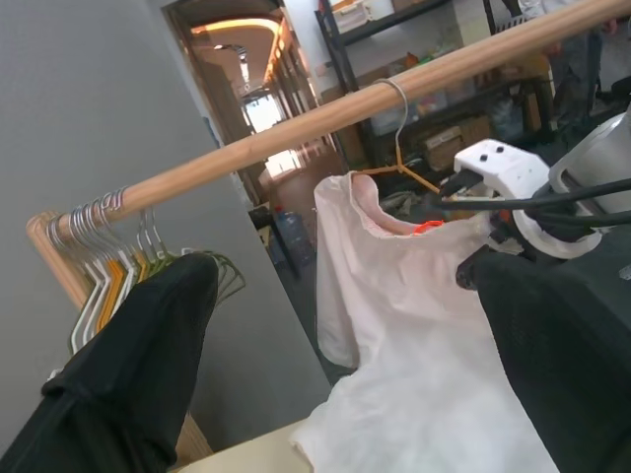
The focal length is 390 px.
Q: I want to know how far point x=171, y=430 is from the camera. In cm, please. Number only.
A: 7.1
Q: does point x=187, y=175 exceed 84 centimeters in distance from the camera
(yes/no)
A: No
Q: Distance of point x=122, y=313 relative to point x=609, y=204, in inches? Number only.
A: 11.6
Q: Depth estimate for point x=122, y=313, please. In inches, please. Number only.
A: 2.7
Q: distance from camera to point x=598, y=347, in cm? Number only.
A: 6.1
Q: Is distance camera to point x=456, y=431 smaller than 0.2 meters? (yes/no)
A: No
